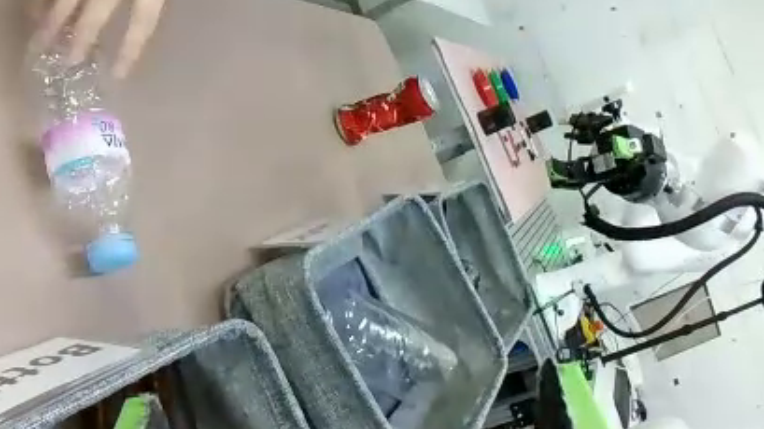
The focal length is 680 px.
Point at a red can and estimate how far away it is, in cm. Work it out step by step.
Pixel: (383, 109)
Endpoints: (338, 132), (434, 91)
Apparent span = √((434 - 338)² + (132 - 91)²) = 104 px
Physical span ≈ 13.0 cm
Distance from the camera = focal length · physical span / apparent span = 680 · 13.0 / 104 = 85.0 cm
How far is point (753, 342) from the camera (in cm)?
269.3
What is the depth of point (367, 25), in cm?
109.6
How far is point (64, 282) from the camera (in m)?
0.407
